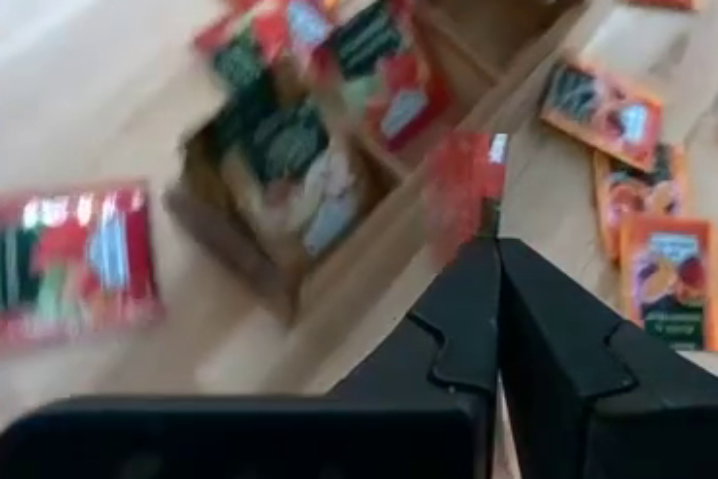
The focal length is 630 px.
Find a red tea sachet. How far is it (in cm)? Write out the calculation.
Location: (61, 284)
Opposite edges: (47, 191), (66, 337)
Apparent size = sqrt((66 - 47)**2 + (337 - 191)**2) = 147 px
Actual size ~ 7.0 cm
Depth = focal length * actual size / apparent size = 630 * 7.0 / 147 = 30.0 cm
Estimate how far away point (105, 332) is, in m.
0.283
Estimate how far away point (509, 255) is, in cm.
9.8
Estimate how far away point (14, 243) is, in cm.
28.4
